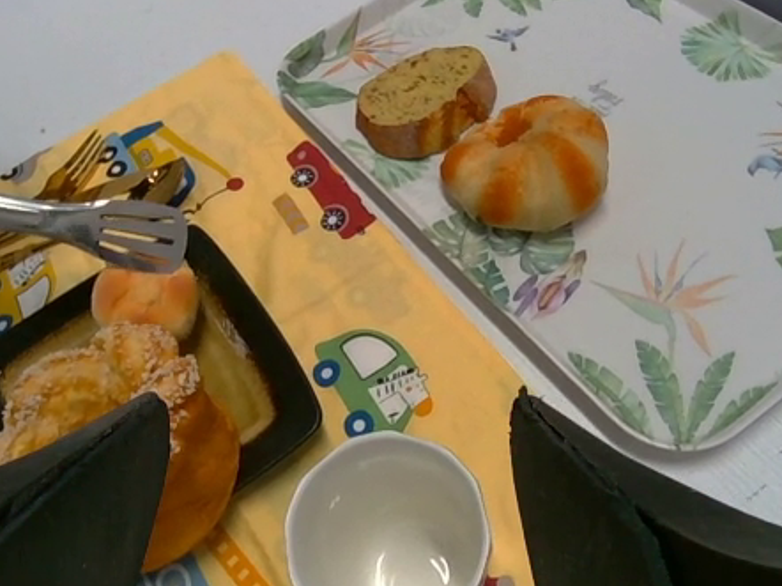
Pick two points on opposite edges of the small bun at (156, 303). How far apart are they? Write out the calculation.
Real size ≈ 6.6 cm
Endpoints: (92, 303), (200, 303)
Apparent size = 200 − 92 = 108 px
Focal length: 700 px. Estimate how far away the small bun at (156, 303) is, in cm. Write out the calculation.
Distance = focal length × real size ÷ apparent size = 700 × 6.6 ÷ 108 = 42.8 cm
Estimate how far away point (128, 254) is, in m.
0.40
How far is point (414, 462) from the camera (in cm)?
29.9
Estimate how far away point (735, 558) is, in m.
0.07
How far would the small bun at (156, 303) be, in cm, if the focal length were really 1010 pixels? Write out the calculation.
Distance = focal length × real size ÷ apparent size = 1010 × 6.6 ÷ 108 = 61.7 cm
